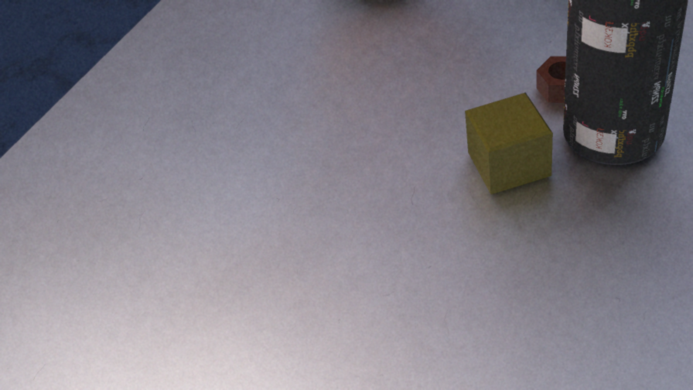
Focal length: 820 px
[INFO] the cube at pixel (509, 142) camera range: 408 mm
[INFO] the point at (527, 172) camera range: 426 mm
[INFO] the point at (563, 13) camera range: 526 mm
